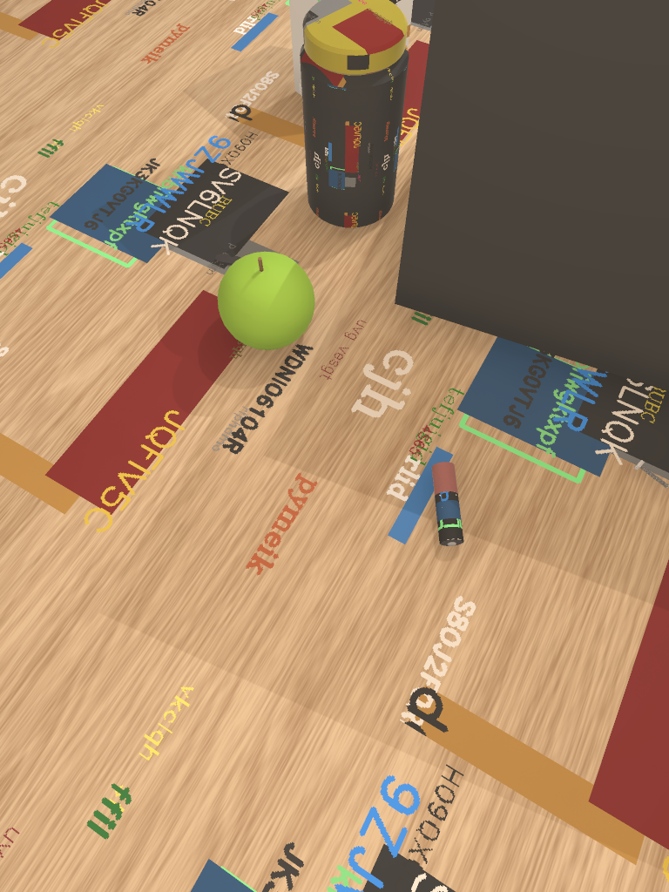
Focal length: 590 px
**Estimate depth: the battery at x=447, y=504.
A) 0.355 m
B) 0.646 m**
A

**The jar at x=353, y=107 and the point at x=280, y=98: which is further from the camera?
A) the point at x=280, y=98
B) the jar at x=353, y=107**
A

**What depth would a depth sensor at the camera report for the bolt at x=651, y=474?
A) 0.373 m
B) 0.586 m**
A

**What's the depth of the point at x=502, y=337 in this frame?
A) 0.197 m
B) 0.425 m**
B

**Range to the point at x=524, y=591?
A) 0.346 m
B) 0.164 m**
A

**From the camera, how far is the point at x=615, y=166?
A) 0.289 m
B) 0.413 m
C) 0.141 m
D) 0.202 m**
A

**between the point at x=437, y=204 and the point at x=537, y=858 which is further from camera
A) the point at x=437, y=204
B) the point at x=537, y=858**
A

**depth from camera for the point at x=301, y=52
A) 0.234 m
B) 0.379 m**
B

